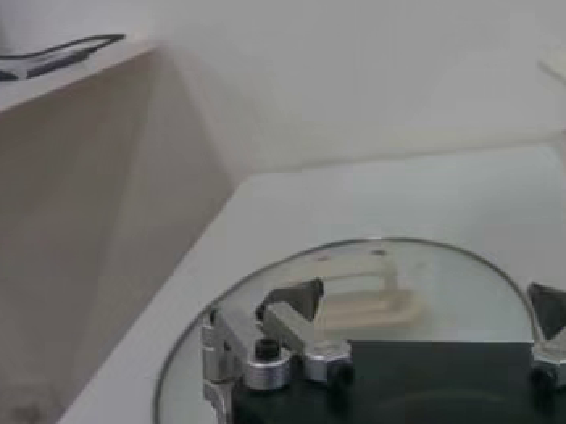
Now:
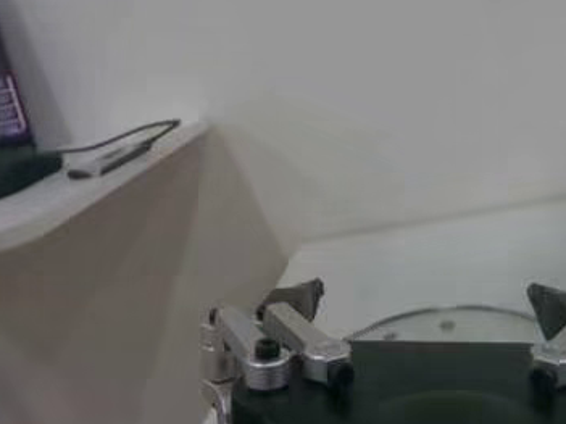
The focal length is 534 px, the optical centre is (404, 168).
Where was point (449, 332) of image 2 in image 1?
[382, 260]
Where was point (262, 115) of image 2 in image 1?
[213, 37]
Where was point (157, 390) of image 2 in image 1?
[98, 314]
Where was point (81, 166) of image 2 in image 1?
[7, 68]
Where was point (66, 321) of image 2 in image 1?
[5, 239]
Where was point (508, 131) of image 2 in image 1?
[464, 73]
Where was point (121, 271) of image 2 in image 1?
[63, 191]
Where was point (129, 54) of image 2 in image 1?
out of view
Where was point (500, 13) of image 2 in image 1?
out of view
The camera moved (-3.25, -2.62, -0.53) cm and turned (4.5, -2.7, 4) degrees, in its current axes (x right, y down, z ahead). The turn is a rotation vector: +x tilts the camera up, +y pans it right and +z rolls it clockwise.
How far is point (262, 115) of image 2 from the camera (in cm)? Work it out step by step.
In image 1: (213, 37)
Lens distortion: small
Without the rotation = (213, 37) rotated by (-4.5, 2.7, -4) degrees = (237, 95)
Parallax in x = 237 - 262 = -25 px
Pixels from centre = 237 - 404 = -167 px
Depth = (focal length · move right - pixels from centre · move ahead) / parallax = (534 · (-3.25) - (-167) · (-0.53)) / (-25) = (-1735.5 - 88.51) / (-25) = -1824.01 / (-25) = 73.0 cm
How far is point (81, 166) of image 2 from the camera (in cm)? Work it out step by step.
In image 1: (7, 68)
Lens distortion: too large to triangulate
Estimated depth ≈ 52.7 cm
